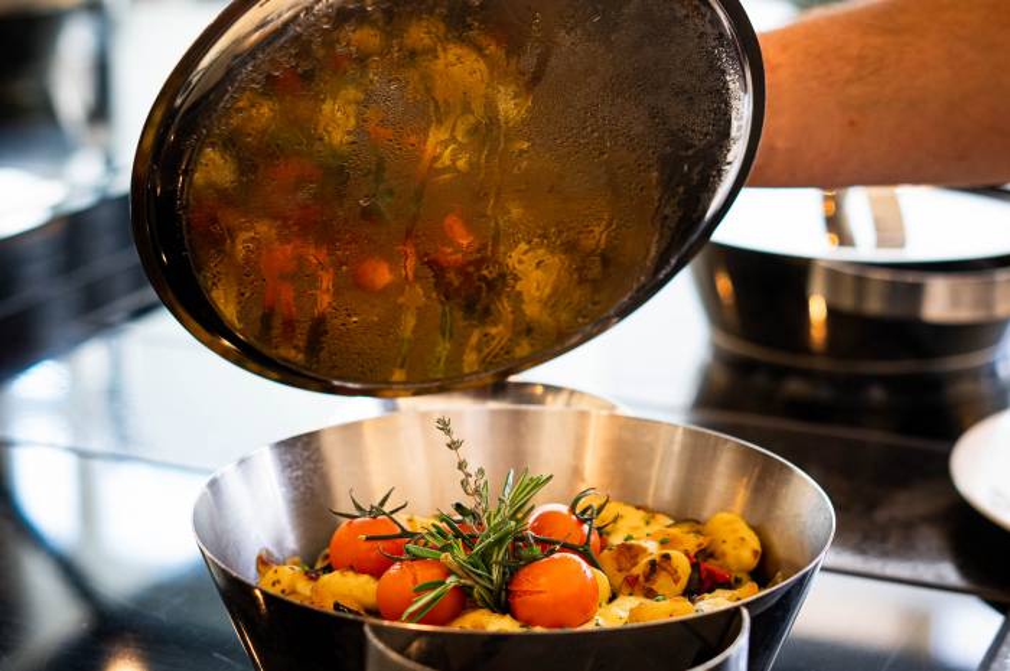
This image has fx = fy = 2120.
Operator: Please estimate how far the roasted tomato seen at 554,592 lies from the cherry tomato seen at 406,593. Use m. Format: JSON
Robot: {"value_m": 0.055}
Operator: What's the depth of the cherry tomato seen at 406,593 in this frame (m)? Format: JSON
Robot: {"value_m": 0.760}
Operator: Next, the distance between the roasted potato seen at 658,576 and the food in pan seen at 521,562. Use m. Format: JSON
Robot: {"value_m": 0.056}
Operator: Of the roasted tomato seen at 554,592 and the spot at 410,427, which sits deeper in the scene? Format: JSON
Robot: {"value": "spot at 410,427"}
